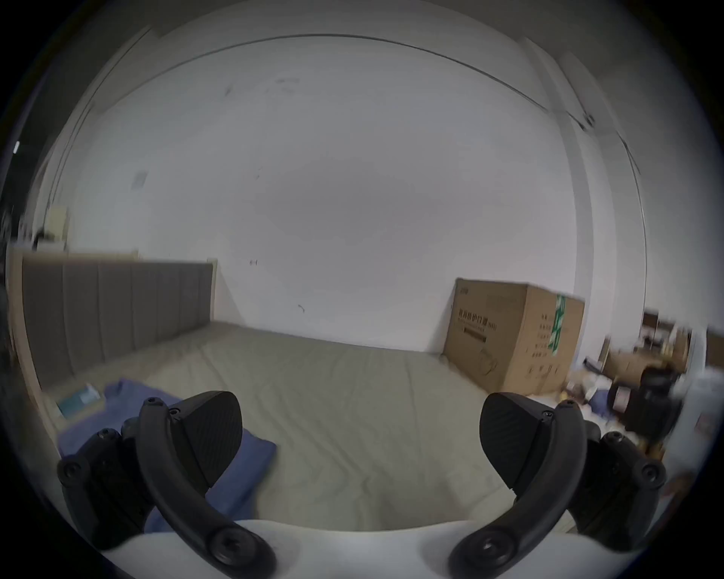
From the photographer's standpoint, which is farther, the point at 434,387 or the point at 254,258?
the point at 254,258

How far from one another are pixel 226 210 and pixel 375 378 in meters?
1.29

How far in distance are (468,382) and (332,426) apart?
69.4cm

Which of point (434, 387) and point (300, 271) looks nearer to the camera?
point (434, 387)

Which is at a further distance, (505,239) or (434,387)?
(505,239)

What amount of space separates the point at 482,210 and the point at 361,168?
2.776 ft

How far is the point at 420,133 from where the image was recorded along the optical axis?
3.859ft

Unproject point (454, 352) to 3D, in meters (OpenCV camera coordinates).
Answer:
(0.546, 0.370, 1.170)

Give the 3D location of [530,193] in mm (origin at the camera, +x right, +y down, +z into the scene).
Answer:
(1364, -790, 1268)

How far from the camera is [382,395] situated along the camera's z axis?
0.70 m

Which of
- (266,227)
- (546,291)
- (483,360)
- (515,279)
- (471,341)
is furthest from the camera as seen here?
(515,279)

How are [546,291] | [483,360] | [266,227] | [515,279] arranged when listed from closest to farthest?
[546,291] < [483,360] < [266,227] < [515,279]

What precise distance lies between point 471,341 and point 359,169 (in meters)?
1.18

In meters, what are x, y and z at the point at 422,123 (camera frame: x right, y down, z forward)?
(0.423, -1.178, 1.170)

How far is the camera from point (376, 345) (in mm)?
1265

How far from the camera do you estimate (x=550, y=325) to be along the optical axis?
0.70 m

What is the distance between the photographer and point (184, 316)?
0.83 meters

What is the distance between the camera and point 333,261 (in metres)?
1.21

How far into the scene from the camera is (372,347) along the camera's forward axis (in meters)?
1.23

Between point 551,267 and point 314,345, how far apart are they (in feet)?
6.31

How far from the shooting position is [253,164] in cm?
110.9

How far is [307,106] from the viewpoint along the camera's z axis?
1.10 metres

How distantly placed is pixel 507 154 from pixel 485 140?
0.724 feet
